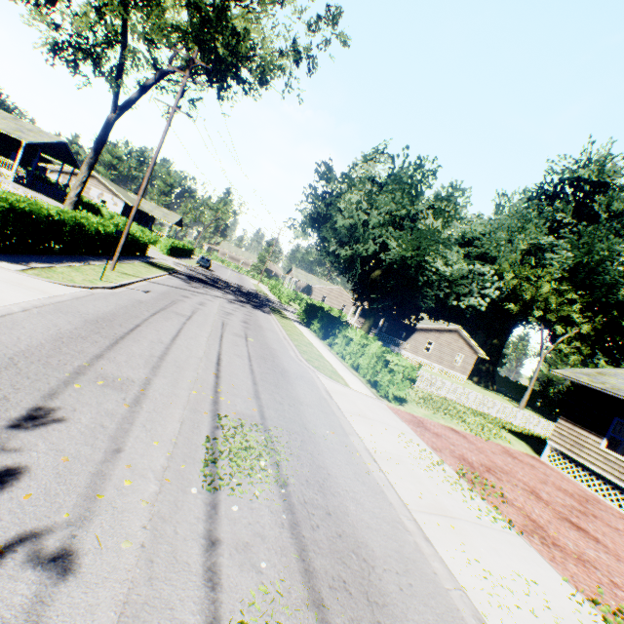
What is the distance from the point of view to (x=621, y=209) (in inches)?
1620

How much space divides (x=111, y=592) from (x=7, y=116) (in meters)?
50.0

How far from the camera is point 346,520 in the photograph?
17.0 feet

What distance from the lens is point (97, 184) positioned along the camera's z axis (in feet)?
154

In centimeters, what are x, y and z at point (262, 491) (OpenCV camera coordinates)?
(-79, 289, 500)

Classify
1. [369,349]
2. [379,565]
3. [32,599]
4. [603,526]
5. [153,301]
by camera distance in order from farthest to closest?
1. [369,349]
2. [153,301]
3. [603,526]
4. [379,565]
5. [32,599]

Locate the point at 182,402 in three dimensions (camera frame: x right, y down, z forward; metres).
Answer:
(-2.77, 1.93, 6.69)

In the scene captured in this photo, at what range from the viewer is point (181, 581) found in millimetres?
3209

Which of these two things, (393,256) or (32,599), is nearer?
(32,599)

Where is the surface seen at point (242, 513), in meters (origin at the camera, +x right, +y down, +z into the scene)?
(-0.98, 2.84, 4.41)

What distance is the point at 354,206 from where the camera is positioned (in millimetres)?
18203

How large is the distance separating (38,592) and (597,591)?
374 inches

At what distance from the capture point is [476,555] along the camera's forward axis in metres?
5.71

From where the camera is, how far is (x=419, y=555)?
5.09m

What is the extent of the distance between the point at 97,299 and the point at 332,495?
10.2m

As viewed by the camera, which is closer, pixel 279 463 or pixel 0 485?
pixel 0 485

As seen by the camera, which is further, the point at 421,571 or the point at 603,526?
the point at 603,526

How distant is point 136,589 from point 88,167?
2365 cm

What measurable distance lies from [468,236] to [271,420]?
49332 millimetres

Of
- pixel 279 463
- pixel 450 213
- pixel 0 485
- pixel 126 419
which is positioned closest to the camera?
pixel 0 485

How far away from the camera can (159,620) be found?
2.81 metres

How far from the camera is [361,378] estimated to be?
1697 cm

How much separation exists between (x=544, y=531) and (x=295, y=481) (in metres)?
7.18
